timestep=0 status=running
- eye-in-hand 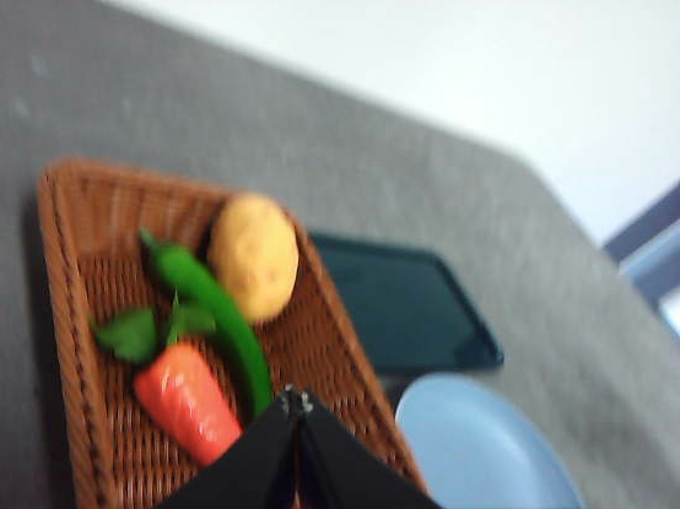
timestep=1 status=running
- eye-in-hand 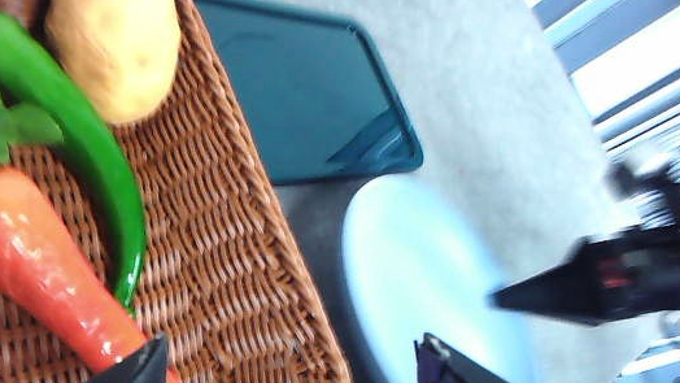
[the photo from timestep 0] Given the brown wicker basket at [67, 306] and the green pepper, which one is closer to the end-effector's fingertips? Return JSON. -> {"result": "brown wicker basket"}
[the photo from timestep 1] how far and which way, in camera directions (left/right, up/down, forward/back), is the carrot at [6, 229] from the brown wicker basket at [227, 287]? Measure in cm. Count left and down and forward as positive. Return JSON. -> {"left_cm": 8, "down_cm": -3, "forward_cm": -8}
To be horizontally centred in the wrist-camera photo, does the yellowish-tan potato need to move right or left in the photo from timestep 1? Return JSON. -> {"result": "right"}
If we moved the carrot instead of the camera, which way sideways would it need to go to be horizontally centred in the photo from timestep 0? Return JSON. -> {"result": "right"}
